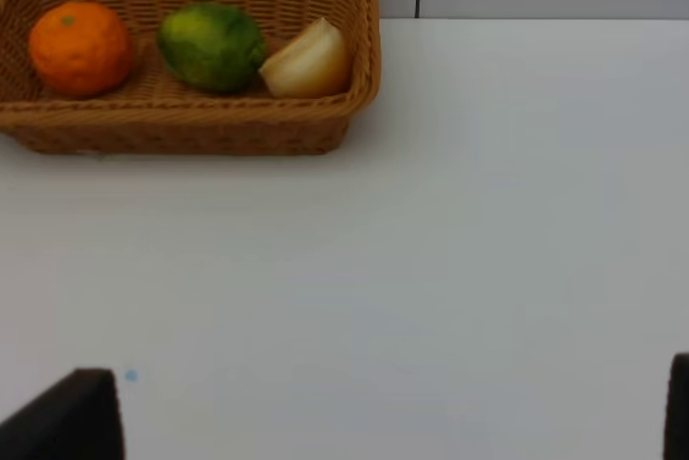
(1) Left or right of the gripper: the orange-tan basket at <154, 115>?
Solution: My answer: left.
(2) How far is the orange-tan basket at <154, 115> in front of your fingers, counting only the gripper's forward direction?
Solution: 0.37m along the approach axis.
